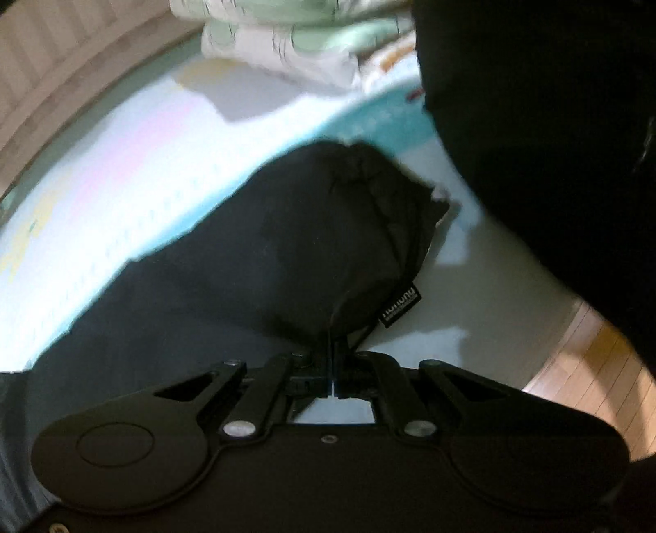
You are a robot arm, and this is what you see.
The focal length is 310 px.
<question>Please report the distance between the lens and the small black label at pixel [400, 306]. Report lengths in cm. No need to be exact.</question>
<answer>The camera sees the small black label at pixel [400, 306] at a depth of 19 cm.</answer>
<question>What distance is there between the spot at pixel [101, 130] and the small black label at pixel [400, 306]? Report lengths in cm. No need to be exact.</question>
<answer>In the real scene, the spot at pixel [101, 130] and the small black label at pixel [400, 306] are separated by 88 cm, point to point.</answer>
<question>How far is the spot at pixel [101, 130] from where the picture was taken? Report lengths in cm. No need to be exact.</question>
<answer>The distance from the camera to the spot at pixel [101, 130] is 59 cm.</answer>
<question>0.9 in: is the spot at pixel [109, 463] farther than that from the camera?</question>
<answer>yes</answer>
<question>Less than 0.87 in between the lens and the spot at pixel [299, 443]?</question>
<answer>no</answer>
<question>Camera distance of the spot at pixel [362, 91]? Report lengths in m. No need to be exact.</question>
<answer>The z-distance from the camera to the spot at pixel [362, 91] is 0.32 m.</answer>
